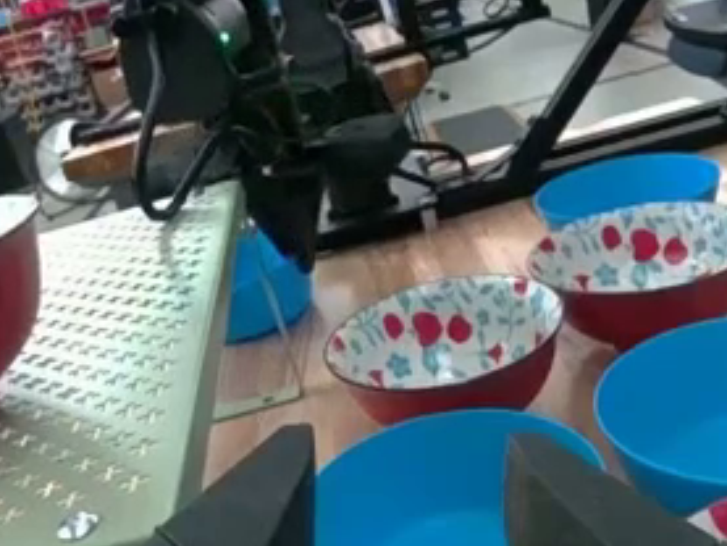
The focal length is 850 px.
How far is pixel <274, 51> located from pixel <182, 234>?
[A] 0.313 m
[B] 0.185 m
[B]
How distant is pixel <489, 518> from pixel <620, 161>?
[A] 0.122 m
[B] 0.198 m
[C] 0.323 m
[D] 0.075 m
[C]
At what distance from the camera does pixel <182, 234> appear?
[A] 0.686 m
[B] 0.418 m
[B]
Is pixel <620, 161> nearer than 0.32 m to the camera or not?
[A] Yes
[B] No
[B]
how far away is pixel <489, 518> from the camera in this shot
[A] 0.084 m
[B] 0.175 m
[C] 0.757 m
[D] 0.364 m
[D]
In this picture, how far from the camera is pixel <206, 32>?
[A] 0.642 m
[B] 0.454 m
[B]
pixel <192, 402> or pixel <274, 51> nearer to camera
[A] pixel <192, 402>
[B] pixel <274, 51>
[A]
